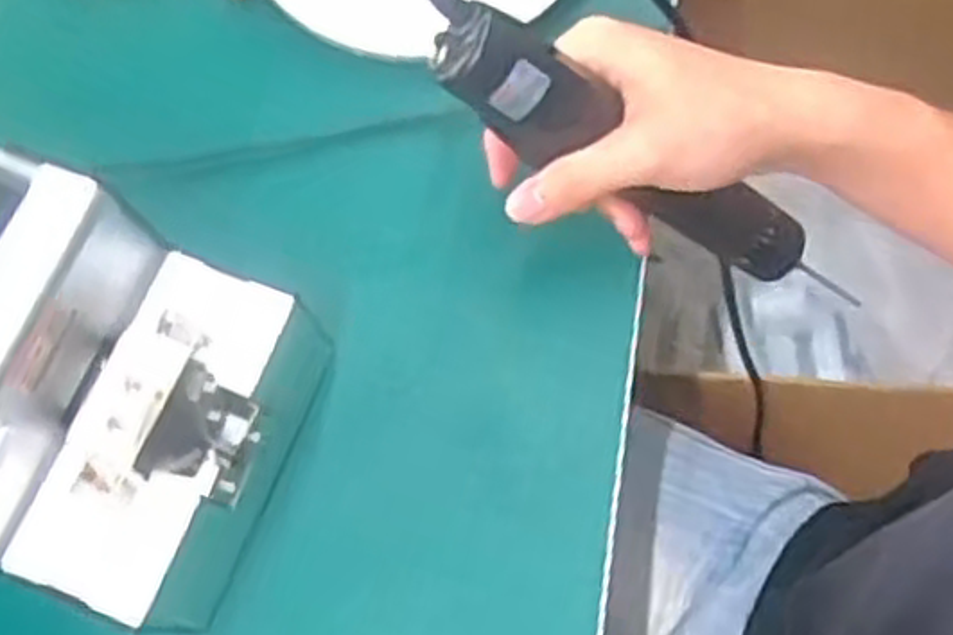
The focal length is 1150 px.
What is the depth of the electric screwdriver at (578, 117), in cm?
48.8
